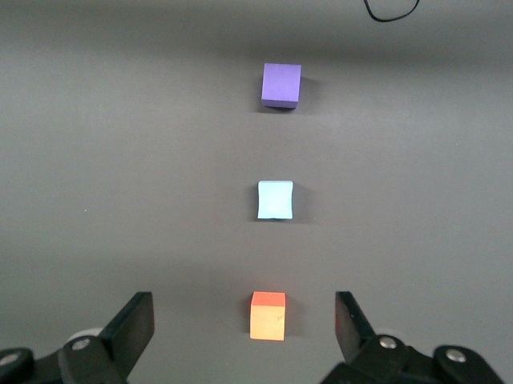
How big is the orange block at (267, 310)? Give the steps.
Actual size ≈ 8.5 cm
Opposite edges: (266, 340), (268, 292)
Size in the image = √((268 - 266)² + (340 - 292)²) = 48 px
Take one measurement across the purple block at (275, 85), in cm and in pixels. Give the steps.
Actual size ≈ 6.4 cm
Opposite edges: (262, 84), (300, 87)
Size in the image = √((300 - 262)² + (87 - 84)²) = 38 px
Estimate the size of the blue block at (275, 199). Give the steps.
Actual size ≈ 7.3 cm
Opposite edges: (275, 181), (275, 220)
Size in the image = 220 - 181 = 39 px
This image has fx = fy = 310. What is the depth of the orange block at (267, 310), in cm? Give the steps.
Distance from the camera = focal length × actual size / size in the image = 310 × 8.5 / 48 = 54.9 cm
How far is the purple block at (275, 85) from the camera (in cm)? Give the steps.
Distance from the camera = focal length × actual size / size in the image = 310 × 6.4 / 38 = 52.2 cm
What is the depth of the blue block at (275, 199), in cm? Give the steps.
Distance from the camera = focal length × actual size / size in the image = 310 × 7.3 / 39 = 58.0 cm
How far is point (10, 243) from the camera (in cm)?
63.6
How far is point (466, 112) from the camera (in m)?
0.562
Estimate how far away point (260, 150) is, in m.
0.592
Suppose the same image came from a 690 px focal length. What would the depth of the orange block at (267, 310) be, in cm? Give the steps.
Distance from the camera = focal length × actual size / size in the image = 690 × 8.5 / 48 = 122.2 cm
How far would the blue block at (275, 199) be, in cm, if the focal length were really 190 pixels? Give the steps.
Distance from the camera = focal length × actual size / size in the image = 190 × 7.3 / 39 = 35.6 cm
